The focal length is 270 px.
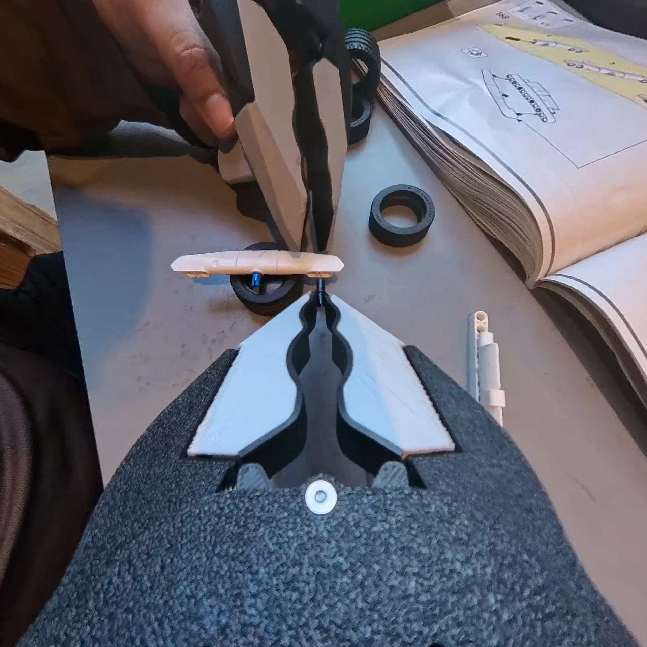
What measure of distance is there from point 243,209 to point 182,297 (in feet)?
0.26

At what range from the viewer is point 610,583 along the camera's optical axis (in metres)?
0.12

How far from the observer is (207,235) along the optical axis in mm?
200

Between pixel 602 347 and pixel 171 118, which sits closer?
pixel 602 347

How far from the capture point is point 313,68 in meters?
0.14

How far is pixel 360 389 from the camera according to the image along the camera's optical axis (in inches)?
3.14

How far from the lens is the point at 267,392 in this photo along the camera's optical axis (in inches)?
3.10

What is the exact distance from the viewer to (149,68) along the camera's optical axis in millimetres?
169

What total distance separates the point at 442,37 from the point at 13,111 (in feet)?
1.08

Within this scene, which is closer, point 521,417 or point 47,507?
point 521,417

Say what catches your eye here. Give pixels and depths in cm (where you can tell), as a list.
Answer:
- open instruction book (525, 140): 16.8 cm
- white beam assembly (485, 364): 14.5 cm
- black tyre (266, 297): 15.8 cm
- blue pin (256, 279): 15.4 cm
- small black pin (319, 291)

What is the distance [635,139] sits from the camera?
160 millimetres

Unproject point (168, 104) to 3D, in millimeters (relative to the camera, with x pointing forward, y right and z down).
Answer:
(189, -108, -153)

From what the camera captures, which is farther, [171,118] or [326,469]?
[171,118]

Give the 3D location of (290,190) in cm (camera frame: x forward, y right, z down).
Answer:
(13.1, -1.6, -6.4)

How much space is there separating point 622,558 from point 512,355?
0.10 meters

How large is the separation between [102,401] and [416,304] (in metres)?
0.20

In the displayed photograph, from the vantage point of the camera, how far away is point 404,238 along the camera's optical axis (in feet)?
0.59
